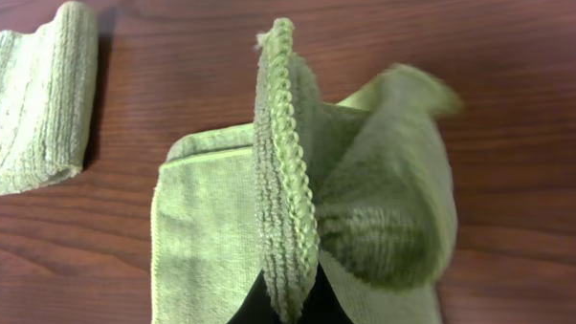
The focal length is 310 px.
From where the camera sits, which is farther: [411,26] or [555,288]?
[411,26]

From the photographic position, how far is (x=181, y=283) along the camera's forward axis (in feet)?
0.639

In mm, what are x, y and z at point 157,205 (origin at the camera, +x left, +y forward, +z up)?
(90, 214, -30)

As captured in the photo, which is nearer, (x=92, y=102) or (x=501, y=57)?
(x=501, y=57)

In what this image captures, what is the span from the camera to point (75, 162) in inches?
9.42

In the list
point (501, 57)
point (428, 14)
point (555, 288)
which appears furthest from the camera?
point (428, 14)

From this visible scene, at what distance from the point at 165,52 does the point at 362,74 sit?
6.70 inches

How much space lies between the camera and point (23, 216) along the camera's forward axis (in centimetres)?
25.8

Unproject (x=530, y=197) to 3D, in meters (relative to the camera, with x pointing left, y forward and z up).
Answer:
(-0.132, 0.166, -0.019)

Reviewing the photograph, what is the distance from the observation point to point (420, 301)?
161 millimetres

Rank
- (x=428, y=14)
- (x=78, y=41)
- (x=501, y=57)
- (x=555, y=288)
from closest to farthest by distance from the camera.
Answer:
(x=555, y=288)
(x=501, y=57)
(x=428, y=14)
(x=78, y=41)

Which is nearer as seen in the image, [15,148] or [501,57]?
[501,57]

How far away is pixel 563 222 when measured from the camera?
0.521 feet

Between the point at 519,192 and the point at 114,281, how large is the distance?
0.264 meters

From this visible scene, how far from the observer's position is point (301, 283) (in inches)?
2.62

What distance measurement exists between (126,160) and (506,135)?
10.39 inches

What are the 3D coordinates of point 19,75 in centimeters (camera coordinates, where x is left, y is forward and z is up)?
(24.5, 28.2, 7.8)

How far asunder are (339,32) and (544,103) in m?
0.137

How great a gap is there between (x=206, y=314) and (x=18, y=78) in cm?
27.5

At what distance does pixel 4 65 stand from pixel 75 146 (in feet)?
0.429

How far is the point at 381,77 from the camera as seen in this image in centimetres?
20.6

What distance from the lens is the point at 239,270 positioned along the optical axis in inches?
7.46

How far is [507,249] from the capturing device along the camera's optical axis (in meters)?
0.162
